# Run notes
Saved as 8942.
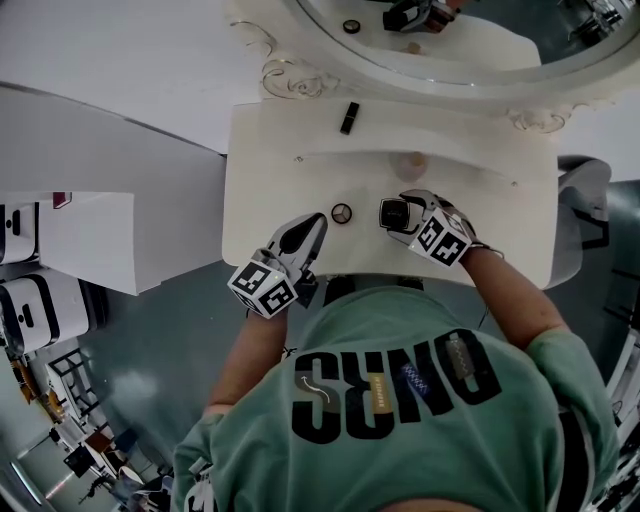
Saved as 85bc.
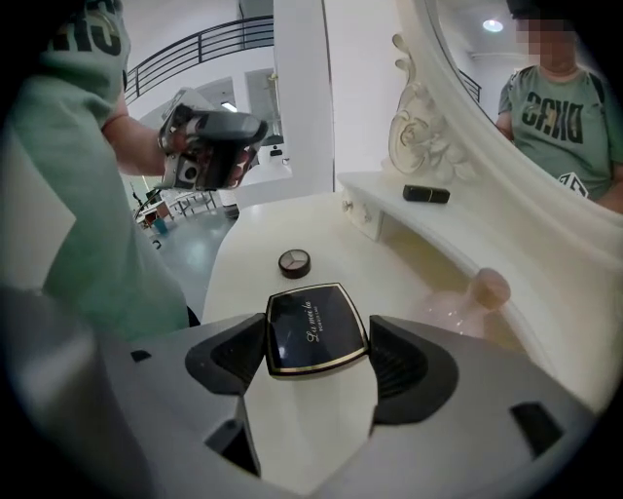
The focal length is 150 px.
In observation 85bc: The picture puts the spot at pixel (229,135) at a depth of 0.125 metres.
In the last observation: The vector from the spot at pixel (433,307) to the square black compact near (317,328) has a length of 0.168 metres.
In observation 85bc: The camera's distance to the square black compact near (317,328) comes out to 0.089 metres.
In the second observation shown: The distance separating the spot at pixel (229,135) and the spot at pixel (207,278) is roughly 1.805 metres.
